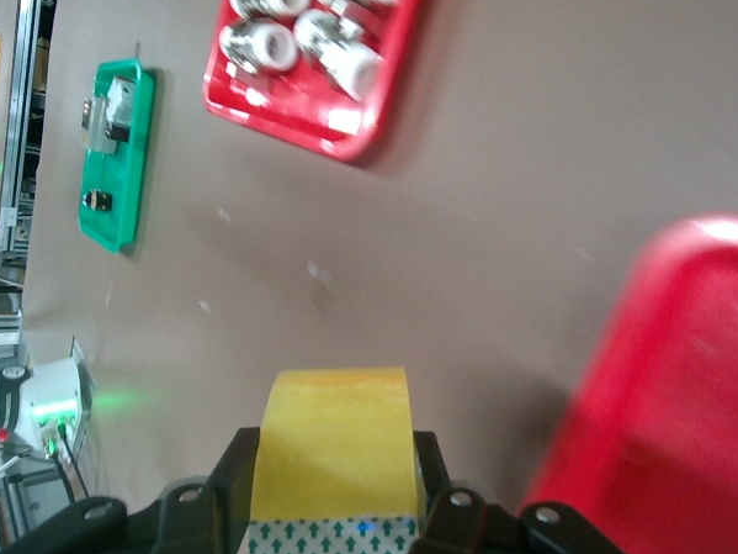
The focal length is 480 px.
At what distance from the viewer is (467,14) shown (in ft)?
1.185

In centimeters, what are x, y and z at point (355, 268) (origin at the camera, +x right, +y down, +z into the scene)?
(-1.3, -0.8, 44.0)

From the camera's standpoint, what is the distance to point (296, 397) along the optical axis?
0.165 m

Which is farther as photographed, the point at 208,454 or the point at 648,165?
the point at 208,454

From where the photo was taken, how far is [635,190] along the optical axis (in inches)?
10.86

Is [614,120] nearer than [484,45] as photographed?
Yes

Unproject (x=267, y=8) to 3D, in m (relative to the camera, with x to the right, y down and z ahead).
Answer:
(-0.103, -0.274, 0.486)

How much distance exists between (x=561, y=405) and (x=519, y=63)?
232mm

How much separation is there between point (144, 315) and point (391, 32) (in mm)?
626

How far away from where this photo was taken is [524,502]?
31.6 cm

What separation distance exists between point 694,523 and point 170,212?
2.346 feet

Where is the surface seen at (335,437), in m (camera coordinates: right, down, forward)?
(-0.011, 0.051, 0.150)

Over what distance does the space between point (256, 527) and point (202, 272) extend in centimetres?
55.4

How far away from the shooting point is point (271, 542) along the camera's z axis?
0.138 m

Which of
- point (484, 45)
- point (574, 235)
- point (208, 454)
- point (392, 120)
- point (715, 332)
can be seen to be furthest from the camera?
point (208, 454)

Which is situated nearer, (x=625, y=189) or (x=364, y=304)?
(x=625, y=189)

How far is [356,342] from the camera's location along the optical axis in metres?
0.435

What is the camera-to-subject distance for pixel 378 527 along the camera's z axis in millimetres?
137

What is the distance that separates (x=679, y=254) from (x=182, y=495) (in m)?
0.240

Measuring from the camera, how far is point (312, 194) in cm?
48.8

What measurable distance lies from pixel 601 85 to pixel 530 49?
0.060 metres

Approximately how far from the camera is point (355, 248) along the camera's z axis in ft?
1.445

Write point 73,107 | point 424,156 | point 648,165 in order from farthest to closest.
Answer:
point 73,107 → point 424,156 → point 648,165
